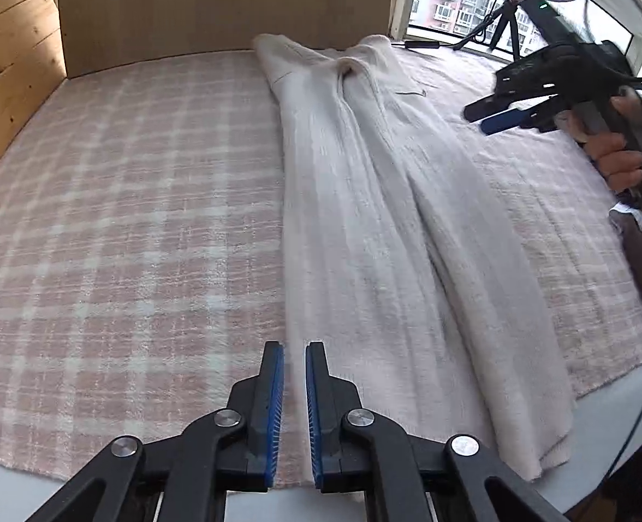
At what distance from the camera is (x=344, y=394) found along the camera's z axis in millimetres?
93

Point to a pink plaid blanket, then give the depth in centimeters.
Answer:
(112, 232), 22.8 centimeters

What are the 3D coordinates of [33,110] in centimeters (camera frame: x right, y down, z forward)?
(-41.2, -22.4, 31.7)

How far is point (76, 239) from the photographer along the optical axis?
220 millimetres

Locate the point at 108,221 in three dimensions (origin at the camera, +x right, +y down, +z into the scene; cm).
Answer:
(-17.2, -3.3, 23.4)

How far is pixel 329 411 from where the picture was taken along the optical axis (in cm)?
8.4

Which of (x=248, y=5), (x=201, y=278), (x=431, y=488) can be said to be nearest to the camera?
(x=431, y=488)

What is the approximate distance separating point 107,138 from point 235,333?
10.91 inches

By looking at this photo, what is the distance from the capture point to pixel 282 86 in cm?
33.5

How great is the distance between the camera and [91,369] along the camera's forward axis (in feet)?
0.548

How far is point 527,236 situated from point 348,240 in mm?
191

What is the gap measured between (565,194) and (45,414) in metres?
0.546

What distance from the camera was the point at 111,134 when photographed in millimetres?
303

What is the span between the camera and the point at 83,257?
212 mm

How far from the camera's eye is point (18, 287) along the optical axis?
0.187m

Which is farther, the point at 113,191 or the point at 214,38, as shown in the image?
the point at 214,38

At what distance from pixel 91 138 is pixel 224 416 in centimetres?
37.0

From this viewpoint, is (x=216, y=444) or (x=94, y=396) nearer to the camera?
(x=216, y=444)
